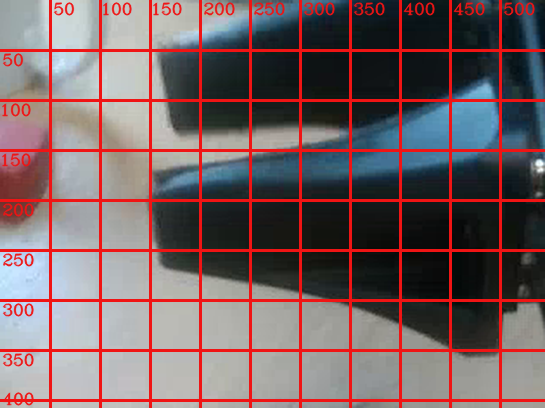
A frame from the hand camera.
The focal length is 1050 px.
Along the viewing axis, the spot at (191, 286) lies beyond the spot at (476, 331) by 22.0 cm.
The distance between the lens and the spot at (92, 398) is 38.0 cm.
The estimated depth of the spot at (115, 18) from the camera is 62.8 cm.
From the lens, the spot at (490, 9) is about 23.0 cm away.
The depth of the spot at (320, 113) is 27.2 cm.
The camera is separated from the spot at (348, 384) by 40.0 cm.
